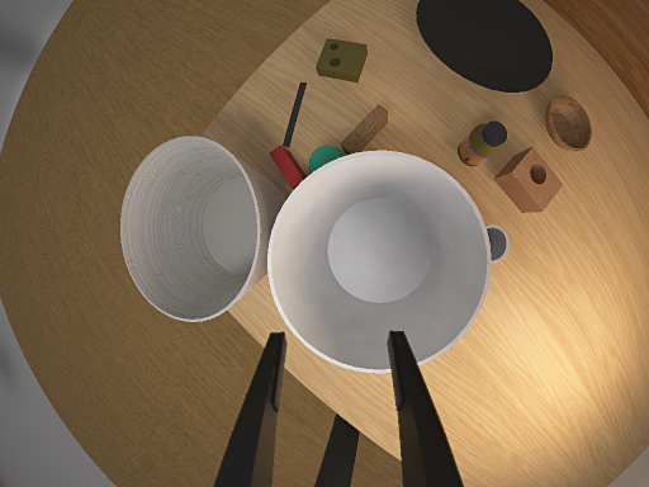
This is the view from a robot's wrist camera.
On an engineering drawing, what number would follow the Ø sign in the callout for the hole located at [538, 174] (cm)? 2.9
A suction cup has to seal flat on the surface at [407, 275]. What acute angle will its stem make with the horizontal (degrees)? 90
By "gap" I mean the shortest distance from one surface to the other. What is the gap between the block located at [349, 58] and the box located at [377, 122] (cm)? 6.9
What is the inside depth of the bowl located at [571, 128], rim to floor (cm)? 3.6
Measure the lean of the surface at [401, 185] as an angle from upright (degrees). 11
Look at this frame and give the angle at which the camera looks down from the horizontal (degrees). 78
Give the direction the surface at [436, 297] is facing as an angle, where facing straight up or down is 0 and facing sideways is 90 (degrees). 79
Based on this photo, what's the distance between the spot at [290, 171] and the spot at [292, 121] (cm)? 10.4
